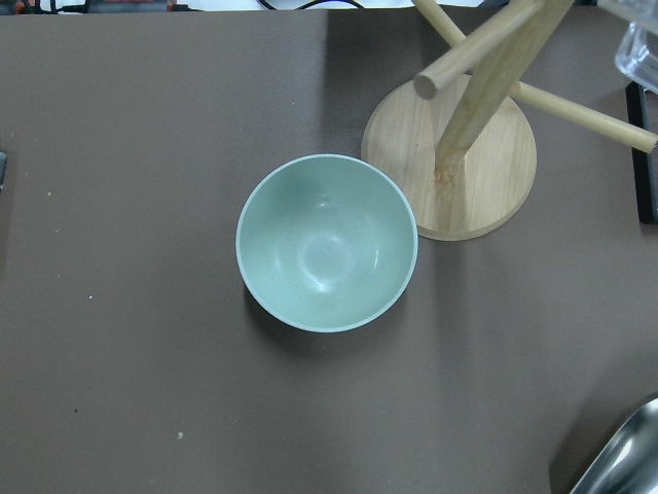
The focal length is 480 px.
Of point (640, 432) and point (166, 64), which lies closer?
point (640, 432)

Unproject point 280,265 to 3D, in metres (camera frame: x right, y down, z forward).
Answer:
(-0.041, 0.016, 0.388)

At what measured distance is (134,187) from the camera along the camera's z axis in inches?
16.58

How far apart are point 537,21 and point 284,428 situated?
32.7cm

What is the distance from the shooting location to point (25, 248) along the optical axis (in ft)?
1.358

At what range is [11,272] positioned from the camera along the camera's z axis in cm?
41.0

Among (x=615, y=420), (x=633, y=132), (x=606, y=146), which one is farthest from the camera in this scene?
(x=606, y=146)

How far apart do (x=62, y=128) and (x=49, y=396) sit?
9.29 inches

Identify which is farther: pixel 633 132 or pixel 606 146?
pixel 606 146

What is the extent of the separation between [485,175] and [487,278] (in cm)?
8.7

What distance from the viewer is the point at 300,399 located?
386mm

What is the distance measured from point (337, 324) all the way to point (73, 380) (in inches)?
9.01

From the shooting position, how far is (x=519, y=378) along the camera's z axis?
1.262 ft

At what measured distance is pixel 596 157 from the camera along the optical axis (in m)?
0.417

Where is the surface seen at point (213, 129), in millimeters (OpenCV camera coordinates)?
(-106, -105, 429)

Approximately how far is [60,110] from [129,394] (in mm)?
264

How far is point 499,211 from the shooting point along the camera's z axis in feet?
1.313

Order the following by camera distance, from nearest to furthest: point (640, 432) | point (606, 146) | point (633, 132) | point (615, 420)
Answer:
point (633, 132), point (640, 432), point (615, 420), point (606, 146)

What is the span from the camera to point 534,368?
1.265ft

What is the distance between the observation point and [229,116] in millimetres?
431

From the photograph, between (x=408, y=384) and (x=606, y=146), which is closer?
(x=408, y=384)

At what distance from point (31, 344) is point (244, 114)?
0.879 ft

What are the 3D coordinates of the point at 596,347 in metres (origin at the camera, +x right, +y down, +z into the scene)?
(0.218, 0.083, 0.387)
